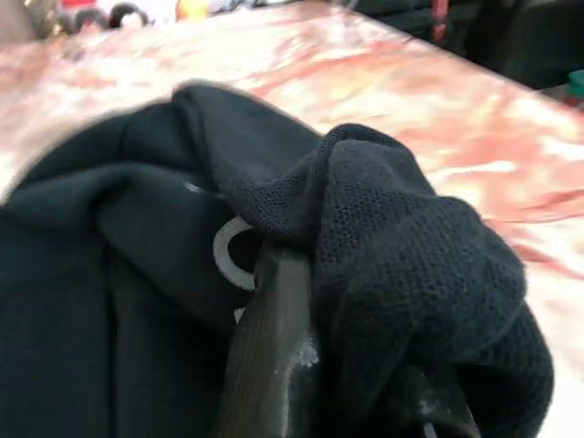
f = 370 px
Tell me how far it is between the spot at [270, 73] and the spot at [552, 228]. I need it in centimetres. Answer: Around 36.0 centimetres, point to point.
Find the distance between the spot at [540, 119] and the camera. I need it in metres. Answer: Close to 0.333 metres.
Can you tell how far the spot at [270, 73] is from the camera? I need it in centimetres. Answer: Close to 47.1 centimetres.
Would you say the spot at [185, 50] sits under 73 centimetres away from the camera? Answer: Yep
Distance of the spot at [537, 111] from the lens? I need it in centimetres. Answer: Looks like 34.6 centimetres.
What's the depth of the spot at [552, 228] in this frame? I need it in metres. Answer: I'd say 0.230 metres.
